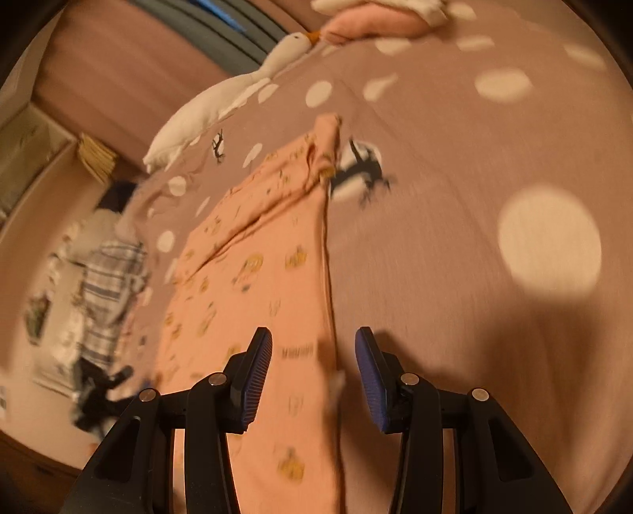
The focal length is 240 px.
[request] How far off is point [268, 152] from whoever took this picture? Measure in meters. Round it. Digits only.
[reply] 0.43
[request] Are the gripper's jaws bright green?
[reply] No, the gripper's jaws are black.
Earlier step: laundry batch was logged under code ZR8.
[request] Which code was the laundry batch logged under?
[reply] The laundry batch was logged under code ZR8.
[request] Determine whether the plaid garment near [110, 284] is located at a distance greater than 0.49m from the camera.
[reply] yes
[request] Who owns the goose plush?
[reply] Can't tell from the photo.
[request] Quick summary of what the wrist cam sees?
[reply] A black two-jaw gripper is over a bed with a dotted cover, a folded orange patterned fabric item and a white goose plush, with a pile of clothes off to the side.
